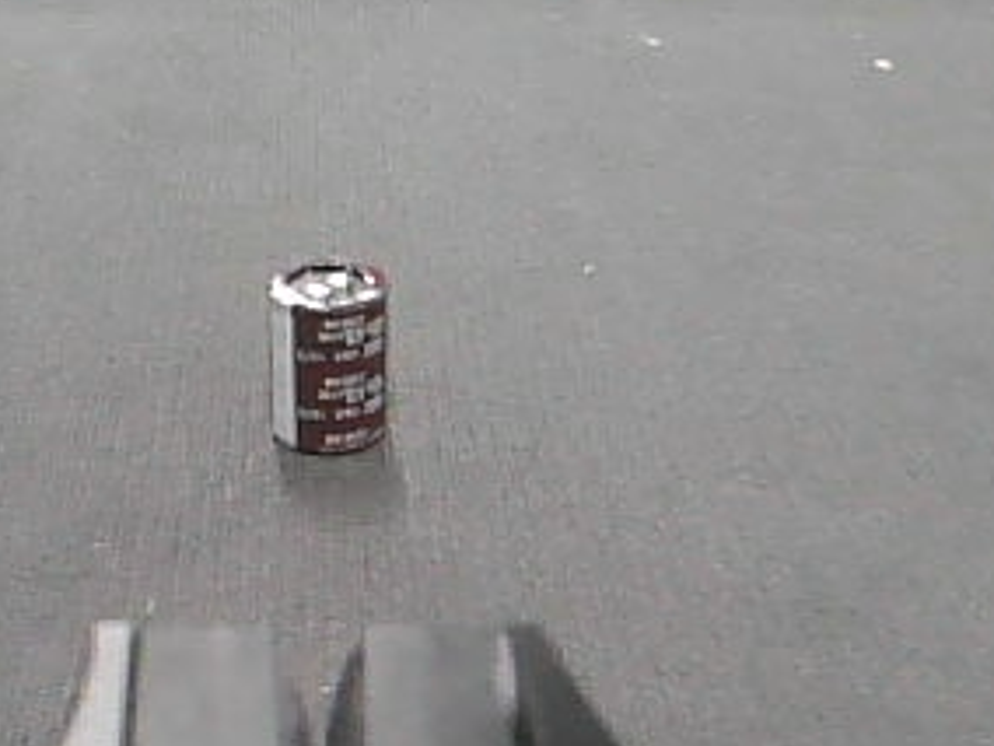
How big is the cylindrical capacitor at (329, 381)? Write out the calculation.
Real span: about 4.8 cm
Opposite edges: (329, 264), (329, 453)
Span in pixels = 453 - 264 = 189 px
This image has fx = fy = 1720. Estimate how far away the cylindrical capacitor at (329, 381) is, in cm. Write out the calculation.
Depth = focal length * real span / span in pixels = 1720 * 4.8 / 189 = 43.7 cm
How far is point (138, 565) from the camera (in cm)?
39.5
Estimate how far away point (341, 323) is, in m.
0.420
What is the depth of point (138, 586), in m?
0.387
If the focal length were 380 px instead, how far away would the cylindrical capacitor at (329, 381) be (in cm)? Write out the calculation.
Depth = focal length * real span / span in pixels = 380 * 4.8 / 189 = 9.7 cm
